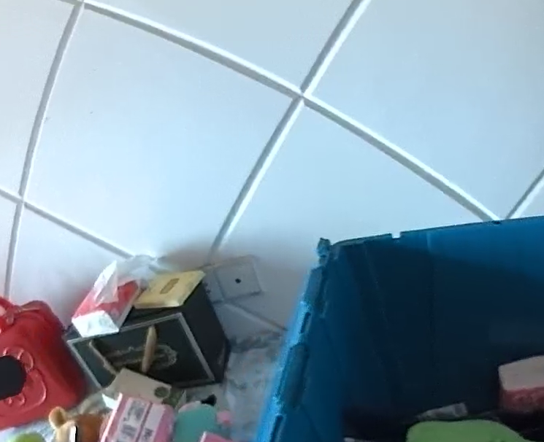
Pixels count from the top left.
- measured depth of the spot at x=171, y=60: 71.8 centimeters
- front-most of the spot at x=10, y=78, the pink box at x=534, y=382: the pink box at x=534, y=382
